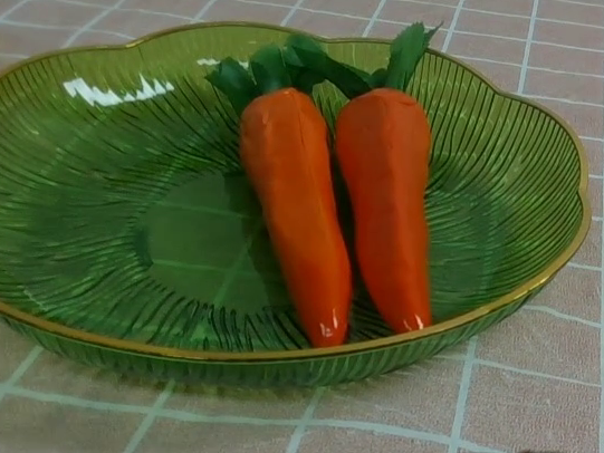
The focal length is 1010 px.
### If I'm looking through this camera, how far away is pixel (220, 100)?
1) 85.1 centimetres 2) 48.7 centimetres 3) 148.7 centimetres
2)

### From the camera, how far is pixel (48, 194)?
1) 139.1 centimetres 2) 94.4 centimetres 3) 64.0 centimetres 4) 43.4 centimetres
4)

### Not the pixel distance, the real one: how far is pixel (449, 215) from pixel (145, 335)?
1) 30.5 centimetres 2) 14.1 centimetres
2)

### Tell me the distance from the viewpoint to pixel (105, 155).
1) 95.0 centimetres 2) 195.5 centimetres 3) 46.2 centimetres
3)

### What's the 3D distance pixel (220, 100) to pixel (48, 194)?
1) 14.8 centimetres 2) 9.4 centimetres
2)

